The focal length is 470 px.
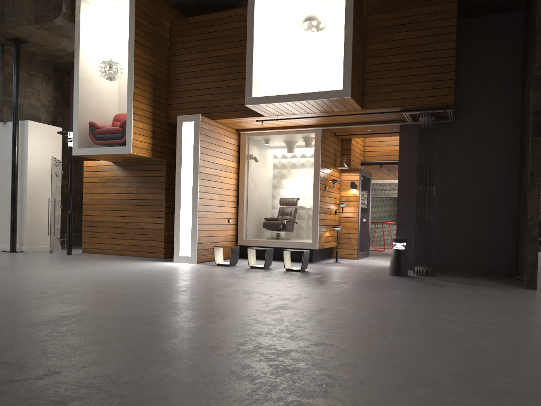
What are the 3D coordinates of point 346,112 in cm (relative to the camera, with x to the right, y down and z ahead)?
(147, -220, 902)

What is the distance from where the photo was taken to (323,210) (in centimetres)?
1074

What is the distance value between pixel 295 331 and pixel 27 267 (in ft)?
19.9

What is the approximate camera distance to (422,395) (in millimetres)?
2608

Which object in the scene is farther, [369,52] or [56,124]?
[56,124]

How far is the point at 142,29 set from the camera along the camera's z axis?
9.68 meters

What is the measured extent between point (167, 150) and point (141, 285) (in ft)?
16.1

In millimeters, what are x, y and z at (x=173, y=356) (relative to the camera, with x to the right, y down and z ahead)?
(-667, 892, 3221)

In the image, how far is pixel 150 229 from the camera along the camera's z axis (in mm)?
10737

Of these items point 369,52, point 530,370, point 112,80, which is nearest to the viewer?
point 530,370

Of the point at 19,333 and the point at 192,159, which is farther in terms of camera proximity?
the point at 192,159

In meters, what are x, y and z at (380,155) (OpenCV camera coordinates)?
(3.04, -1.96, 12.99)

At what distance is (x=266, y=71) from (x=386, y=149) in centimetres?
505

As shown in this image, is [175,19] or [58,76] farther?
[58,76]

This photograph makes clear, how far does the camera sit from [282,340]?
3712 millimetres

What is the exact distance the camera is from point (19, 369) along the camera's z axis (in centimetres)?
285

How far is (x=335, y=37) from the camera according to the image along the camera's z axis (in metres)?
9.78

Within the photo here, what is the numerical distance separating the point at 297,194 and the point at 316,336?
344 inches

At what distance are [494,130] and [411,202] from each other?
81.6 inches

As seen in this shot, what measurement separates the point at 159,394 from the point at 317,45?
8.94 metres

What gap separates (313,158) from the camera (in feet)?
40.2

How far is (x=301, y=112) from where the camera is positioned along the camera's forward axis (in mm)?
9168

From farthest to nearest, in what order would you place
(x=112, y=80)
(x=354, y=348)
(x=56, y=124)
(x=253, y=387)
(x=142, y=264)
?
(x=56, y=124)
(x=112, y=80)
(x=142, y=264)
(x=354, y=348)
(x=253, y=387)
